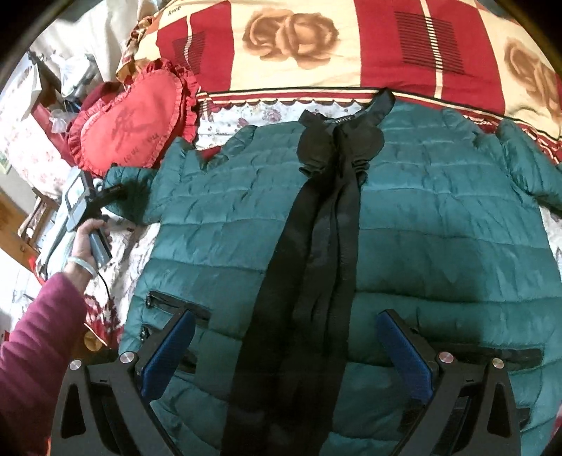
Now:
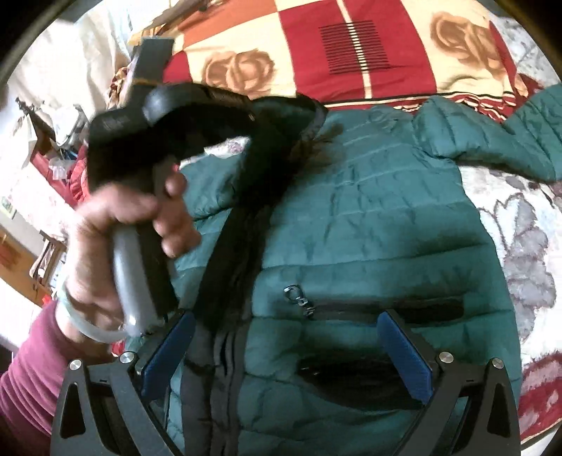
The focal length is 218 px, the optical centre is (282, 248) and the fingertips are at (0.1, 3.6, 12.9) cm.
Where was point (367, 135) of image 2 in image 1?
[447, 140]
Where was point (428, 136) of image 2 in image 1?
[519, 168]
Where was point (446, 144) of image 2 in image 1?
[536, 183]
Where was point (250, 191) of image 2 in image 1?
[326, 171]
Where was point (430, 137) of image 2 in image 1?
[521, 170]
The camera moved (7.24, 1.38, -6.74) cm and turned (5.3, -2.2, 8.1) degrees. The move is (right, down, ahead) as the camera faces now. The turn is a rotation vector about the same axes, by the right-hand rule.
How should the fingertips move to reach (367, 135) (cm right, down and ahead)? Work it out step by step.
Same point in image 1: (447, 140)
Lens distortion: too large to triangulate
Estimated depth ≈ 25.4 cm
Right of the camera ≈ 11.7 cm
Down from the camera ≈ -15.7 cm
Offset = (right, down, depth) − fingertips = (11.7, -15.7, 25.4) − (0.1, 3.6, 12.9) = (11.6, -19.3, 12.5) cm
Is that point where the fingertips would close? no
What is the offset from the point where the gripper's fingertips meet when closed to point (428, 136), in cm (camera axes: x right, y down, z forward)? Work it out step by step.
Same point in image 1: (519, 168)
Lens distortion: too large to triangulate
Estimated depth ≈ 16.7 cm
Right of the camera ≈ 15.2 cm
Down from the camera ≈ -11.8 cm
Offset = (right, down, depth) − fingertips = (15.2, -11.8, 16.7) − (0.1, 3.6, 12.9) = (15.1, -15.4, 3.8) cm
Is that point where the fingertips would close? no
